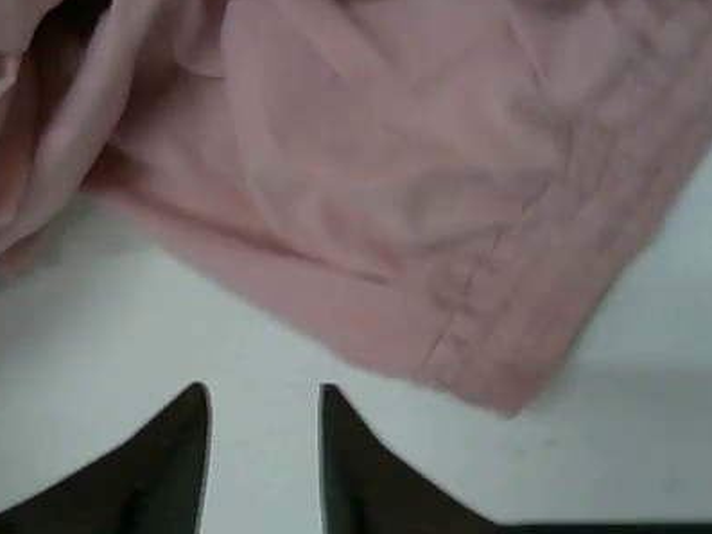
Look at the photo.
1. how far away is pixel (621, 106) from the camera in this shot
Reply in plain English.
Roughly 274 millimeters from the viewpoint.
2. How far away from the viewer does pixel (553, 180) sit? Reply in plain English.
Looks like 289 millimeters.
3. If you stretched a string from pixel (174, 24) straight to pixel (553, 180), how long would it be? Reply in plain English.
Somewhere around 169 millimeters.
